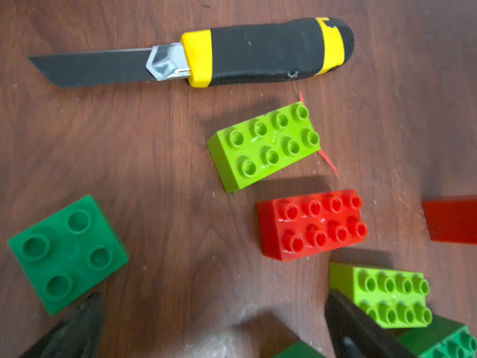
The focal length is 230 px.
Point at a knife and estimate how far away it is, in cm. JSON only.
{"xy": [299, 49], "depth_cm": 15.2}
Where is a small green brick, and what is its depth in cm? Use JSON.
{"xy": [252, 149], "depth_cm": 12.5}
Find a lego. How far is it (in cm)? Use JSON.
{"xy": [69, 251], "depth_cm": 8.9}
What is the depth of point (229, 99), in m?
0.15
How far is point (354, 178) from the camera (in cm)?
17.2
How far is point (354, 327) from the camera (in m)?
0.07
